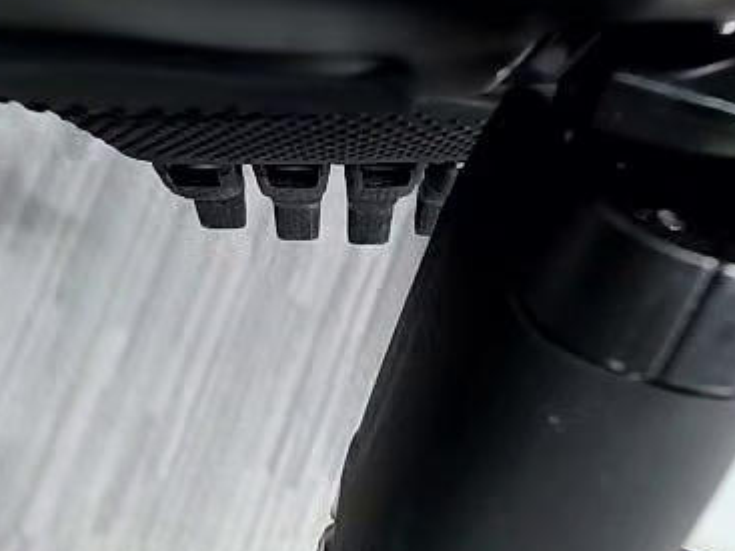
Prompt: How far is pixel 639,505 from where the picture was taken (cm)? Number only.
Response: 6.6

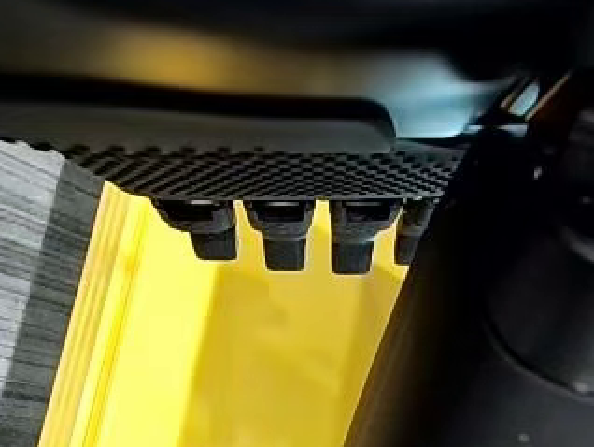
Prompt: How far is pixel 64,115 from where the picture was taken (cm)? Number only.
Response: 6.4

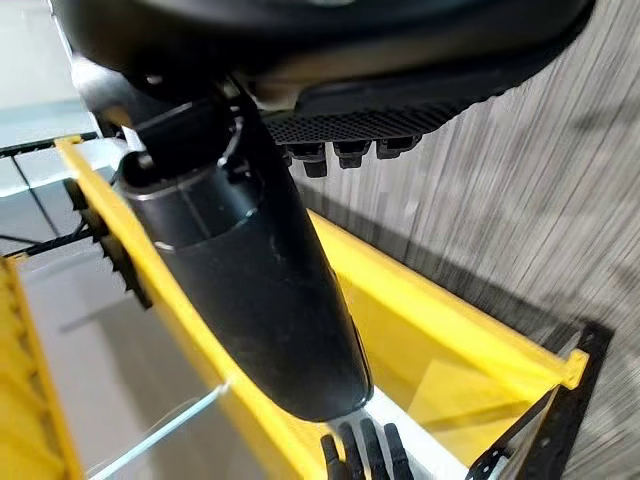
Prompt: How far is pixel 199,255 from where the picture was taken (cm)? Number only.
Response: 6.2

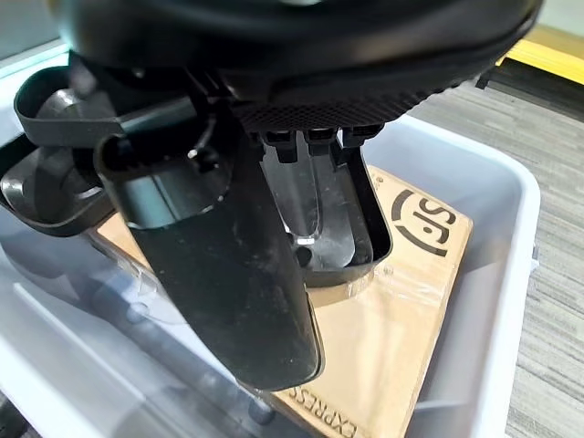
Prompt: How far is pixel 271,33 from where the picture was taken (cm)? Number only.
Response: 4.4

